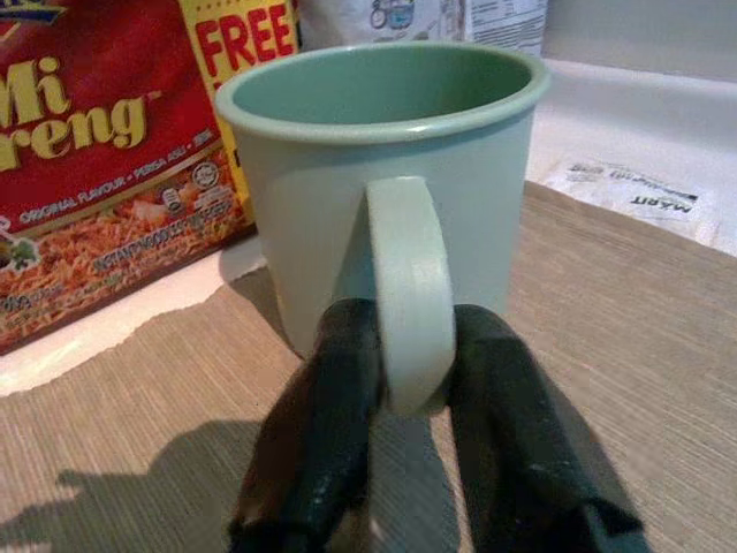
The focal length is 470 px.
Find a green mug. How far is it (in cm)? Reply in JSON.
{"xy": [382, 152], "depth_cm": 9.4}
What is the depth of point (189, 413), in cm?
13.9
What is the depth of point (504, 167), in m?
0.113
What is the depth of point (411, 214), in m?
0.089
